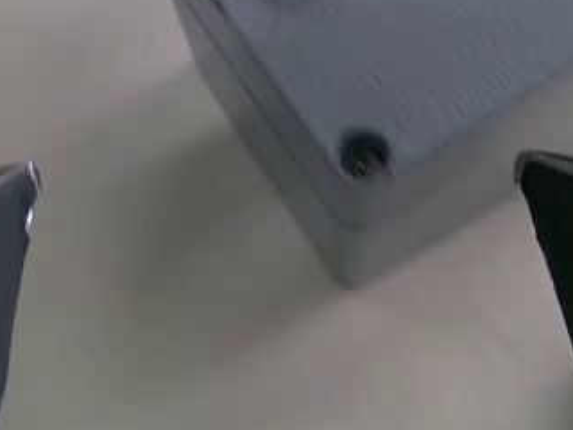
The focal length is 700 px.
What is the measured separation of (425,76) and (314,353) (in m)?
0.070

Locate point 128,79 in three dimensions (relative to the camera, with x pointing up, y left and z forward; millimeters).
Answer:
(35, 41, 178)

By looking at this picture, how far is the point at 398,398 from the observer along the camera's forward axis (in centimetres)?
14.9

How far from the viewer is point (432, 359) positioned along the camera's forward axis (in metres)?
0.152

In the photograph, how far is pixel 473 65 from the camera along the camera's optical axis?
4.15 inches

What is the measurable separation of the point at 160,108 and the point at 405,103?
8.6 cm

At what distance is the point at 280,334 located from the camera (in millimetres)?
154

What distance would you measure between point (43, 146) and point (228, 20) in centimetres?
8.2

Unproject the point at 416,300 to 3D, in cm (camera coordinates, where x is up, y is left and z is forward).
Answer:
(-1.8, -2.7, 15.6)

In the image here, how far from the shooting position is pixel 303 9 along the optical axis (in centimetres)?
11.0

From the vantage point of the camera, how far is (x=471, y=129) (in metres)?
0.103

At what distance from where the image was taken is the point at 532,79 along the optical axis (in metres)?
0.104

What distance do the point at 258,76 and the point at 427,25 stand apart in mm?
28

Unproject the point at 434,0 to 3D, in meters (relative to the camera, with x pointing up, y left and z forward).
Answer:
(0.034, -0.023, 0.110)

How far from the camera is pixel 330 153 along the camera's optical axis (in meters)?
0.102

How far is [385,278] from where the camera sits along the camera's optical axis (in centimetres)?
15.7

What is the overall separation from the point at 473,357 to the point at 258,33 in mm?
83
